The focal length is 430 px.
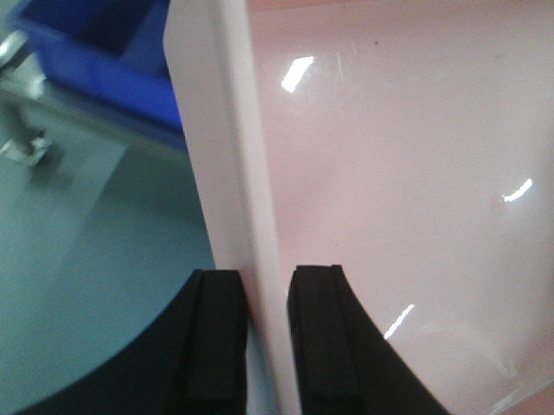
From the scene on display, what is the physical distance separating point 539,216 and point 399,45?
120 mm

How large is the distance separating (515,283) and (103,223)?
1.032 meters

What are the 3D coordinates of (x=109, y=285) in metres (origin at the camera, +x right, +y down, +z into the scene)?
(-0.382, 0.235, 1.035)

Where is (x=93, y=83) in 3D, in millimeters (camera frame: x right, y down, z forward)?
(-310, -186, 761)

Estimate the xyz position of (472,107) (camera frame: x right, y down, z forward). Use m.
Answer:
(0.102, -0.040, 0.215)

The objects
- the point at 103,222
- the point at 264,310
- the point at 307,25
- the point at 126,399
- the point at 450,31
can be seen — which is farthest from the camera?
the point at 103,222

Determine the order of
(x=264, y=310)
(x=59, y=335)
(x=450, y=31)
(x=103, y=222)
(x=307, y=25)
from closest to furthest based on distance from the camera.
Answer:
(x=264, y=310)
(x=307, y=25)
(x=450, y=31)
(x=59, y=335)
(x=103, y=222)

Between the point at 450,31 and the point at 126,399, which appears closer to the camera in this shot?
the point at 126,399

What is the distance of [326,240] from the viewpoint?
20.0 centimetres

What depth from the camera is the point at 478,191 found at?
219 millimetres

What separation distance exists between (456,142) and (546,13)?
8.5cm

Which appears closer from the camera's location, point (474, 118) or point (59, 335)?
point (474, 118)

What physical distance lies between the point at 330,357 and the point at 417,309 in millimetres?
156

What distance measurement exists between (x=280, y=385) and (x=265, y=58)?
133 mm

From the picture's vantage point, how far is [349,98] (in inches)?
7.61

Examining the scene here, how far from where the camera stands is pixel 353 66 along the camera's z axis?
0.627 feet

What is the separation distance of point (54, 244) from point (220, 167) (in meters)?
1.080

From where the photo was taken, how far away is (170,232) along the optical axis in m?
1.119

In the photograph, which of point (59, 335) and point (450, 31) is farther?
point (59, 335)

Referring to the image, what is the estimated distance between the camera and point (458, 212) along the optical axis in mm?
217

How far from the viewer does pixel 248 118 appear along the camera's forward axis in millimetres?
98

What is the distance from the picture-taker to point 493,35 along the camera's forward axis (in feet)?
0.704

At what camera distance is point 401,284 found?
20.9 centimetres
